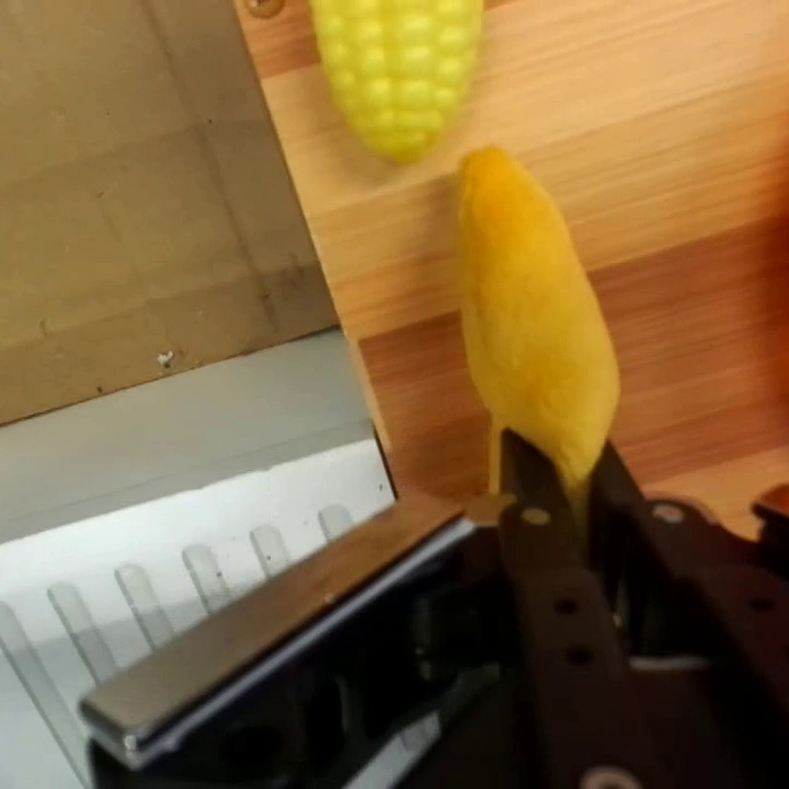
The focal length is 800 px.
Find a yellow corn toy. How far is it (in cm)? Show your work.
Pixel: (397, 45)
Endpoints: (330, 81), (469, 81)
Span in pixels = 469 - 330 = 139 px
Real span ≈ 2.6 cm
Depth = focal length · real span / span in pixels = 800 · 2.6 / 139 = 15.0 cm
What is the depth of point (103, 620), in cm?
21.7
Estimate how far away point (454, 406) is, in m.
0.199
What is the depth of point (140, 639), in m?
0.220
